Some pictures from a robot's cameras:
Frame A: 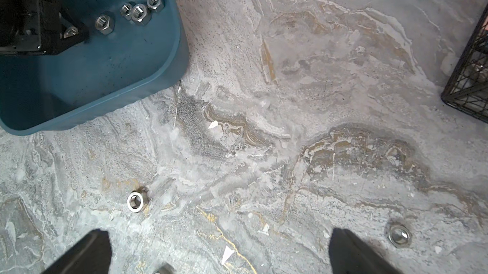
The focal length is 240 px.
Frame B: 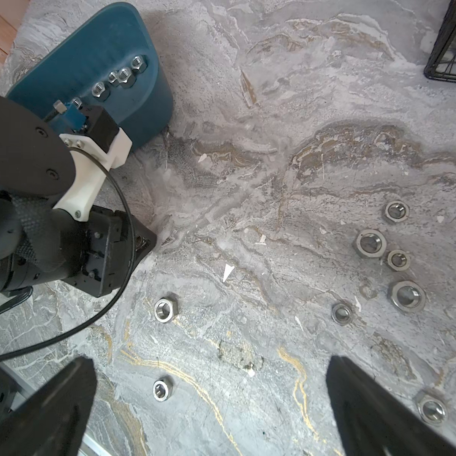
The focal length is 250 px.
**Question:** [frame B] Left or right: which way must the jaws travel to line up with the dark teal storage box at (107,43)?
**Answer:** left

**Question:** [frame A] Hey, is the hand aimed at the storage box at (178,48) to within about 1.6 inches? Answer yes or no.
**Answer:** no

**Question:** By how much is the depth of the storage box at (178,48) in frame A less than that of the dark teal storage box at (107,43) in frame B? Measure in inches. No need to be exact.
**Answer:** 4 inches

